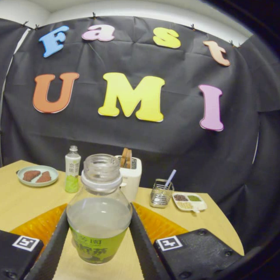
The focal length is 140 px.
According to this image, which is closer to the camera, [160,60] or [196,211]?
[196,211]

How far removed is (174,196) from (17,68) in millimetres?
1379

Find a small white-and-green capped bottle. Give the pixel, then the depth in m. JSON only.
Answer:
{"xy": [73, 169], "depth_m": 0.465}

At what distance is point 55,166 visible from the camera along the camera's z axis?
688mm

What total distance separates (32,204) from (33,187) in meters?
0.13

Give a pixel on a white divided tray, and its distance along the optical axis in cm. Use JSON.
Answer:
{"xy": [189, 201], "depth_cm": 55.3}

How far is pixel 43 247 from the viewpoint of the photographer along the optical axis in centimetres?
4.6

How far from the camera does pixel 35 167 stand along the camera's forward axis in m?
0.56

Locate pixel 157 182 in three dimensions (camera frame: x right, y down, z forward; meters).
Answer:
(0.087, 0.212, 0.606)

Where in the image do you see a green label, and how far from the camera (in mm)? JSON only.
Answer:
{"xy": [99, 245], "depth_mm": 90}

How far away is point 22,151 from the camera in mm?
674

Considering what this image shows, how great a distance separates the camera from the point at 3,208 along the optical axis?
22.4cm

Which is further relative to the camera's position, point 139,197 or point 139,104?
point 139,104

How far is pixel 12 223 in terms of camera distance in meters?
0.19

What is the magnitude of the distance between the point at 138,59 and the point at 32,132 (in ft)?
2.58

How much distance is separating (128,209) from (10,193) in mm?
511

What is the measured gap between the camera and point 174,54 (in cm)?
66.2

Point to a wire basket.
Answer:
(160, 193)

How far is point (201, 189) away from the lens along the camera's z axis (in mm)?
738

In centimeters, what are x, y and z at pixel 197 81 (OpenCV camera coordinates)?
(35.0, -36.9, 68.4)
